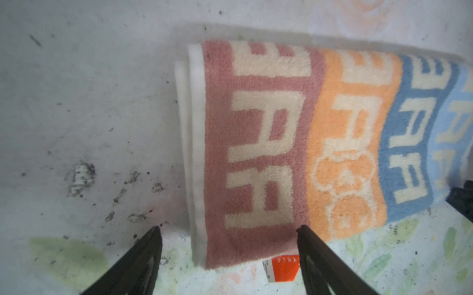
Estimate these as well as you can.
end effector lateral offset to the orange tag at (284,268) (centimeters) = 4.0 to the right
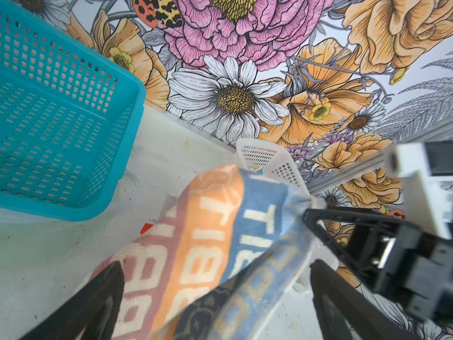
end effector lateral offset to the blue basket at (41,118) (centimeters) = 29.3 to the left
